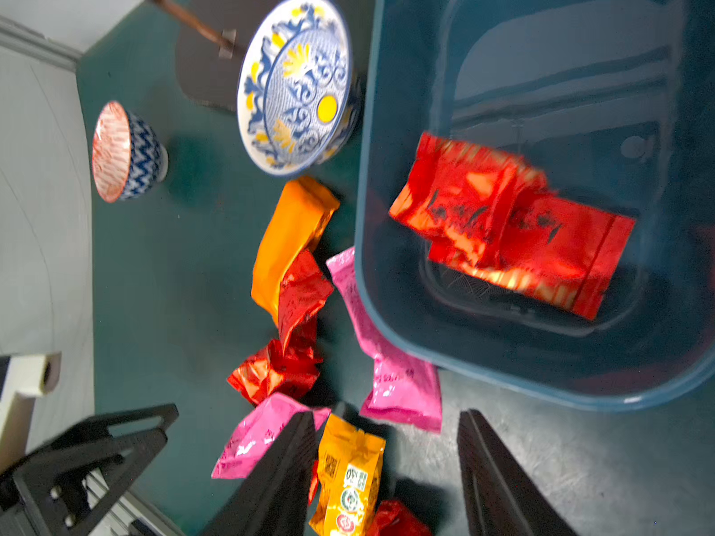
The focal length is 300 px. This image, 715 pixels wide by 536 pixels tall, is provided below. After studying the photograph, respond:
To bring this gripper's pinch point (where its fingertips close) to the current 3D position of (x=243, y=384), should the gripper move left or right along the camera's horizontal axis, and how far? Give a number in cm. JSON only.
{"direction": "left", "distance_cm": 11.5}

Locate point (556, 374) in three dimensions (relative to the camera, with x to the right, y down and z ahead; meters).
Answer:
(0.096, 0.048, 0.141)

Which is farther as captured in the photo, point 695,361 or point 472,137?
point 472,137

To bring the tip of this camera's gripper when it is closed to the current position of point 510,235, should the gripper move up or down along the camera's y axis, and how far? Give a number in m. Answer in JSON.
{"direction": "up", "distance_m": 0.067}

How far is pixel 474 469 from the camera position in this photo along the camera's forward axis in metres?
0.075

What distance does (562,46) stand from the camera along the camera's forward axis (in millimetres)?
177

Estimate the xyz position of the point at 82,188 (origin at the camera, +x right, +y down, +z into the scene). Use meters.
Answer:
(-0.523, -0.142, 0.595)

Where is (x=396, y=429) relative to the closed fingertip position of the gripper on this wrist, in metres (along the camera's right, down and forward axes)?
(0.028, 0.074, 0.153)

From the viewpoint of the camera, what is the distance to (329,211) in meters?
0.264

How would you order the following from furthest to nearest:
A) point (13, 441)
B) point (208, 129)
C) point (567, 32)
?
point (208, 129), point (13, 441), point (567, 32)

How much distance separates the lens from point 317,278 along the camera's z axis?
25.4 centimetres

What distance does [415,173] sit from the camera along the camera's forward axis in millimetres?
185

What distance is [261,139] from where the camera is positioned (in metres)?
0.263

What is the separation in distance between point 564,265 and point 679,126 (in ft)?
0.290

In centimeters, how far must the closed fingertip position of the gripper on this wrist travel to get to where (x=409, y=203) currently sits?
12.8

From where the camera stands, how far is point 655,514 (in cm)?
16.0

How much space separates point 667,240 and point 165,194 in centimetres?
54.5

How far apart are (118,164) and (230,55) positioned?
220 millimetres

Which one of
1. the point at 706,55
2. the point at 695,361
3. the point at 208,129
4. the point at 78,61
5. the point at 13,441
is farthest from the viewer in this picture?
the point at 78,61

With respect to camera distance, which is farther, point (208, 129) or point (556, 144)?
point (208, 129)

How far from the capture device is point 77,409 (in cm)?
59.3

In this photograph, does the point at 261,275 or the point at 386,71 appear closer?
the point at 386,71

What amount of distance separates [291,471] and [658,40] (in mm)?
256

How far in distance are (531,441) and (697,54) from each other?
0.732 feet

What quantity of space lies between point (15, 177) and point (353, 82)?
0.651 metres

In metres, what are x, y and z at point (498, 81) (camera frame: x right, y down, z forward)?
(0.095, -0.117, 0.197)

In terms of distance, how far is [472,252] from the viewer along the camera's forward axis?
0.166 meters
